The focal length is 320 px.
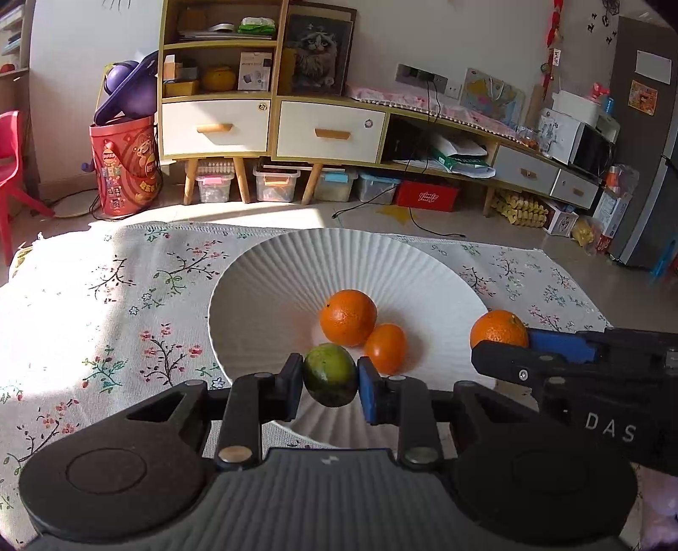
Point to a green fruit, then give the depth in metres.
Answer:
(331, 375), 0.136 metres

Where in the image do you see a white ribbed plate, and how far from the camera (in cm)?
[271, 279], 24.7 cm

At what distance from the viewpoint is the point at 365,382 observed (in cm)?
11.9

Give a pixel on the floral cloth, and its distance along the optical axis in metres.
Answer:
[106,304], 0.227 metres

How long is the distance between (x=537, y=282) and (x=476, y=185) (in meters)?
1.19

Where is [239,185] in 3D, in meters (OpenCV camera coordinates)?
(-0.323, -0.375, 1.064)

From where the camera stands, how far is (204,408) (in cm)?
8.7

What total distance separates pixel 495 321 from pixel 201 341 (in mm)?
201

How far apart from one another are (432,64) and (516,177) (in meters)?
0.64

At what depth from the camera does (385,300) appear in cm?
27.1

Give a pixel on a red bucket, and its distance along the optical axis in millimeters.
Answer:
[125,165], 860 millimeters

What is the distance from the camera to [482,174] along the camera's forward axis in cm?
114.7

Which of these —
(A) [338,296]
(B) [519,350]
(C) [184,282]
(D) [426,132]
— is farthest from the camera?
(D) [426,132]

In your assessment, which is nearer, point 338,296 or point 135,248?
point 338,296

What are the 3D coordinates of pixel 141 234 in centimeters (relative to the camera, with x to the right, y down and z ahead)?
(-20.0, -5.9, 29.0)

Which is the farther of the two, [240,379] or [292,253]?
[292,253]

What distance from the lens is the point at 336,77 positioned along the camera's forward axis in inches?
41.26

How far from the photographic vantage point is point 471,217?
52.87 inches

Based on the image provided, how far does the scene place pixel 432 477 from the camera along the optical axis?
5.3 centimetres

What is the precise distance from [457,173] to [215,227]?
1.11 m

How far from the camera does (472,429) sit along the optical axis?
6.9 centimetres
